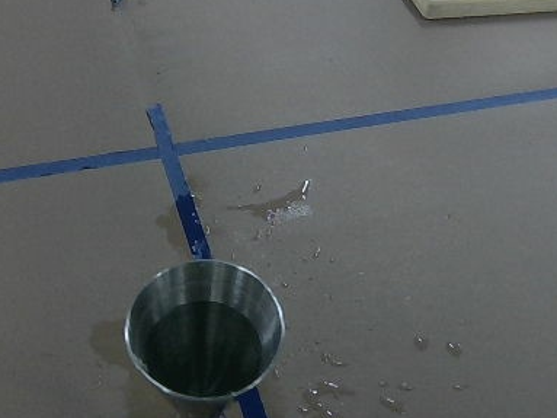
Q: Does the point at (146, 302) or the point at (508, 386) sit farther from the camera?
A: The point at (508, 386).
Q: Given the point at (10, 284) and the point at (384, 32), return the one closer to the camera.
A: The point at (10, 284).
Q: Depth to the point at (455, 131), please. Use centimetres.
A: 45.4 centimeters.
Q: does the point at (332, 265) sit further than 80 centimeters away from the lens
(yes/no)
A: No.
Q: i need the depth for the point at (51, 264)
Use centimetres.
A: 34.8 centimeters.
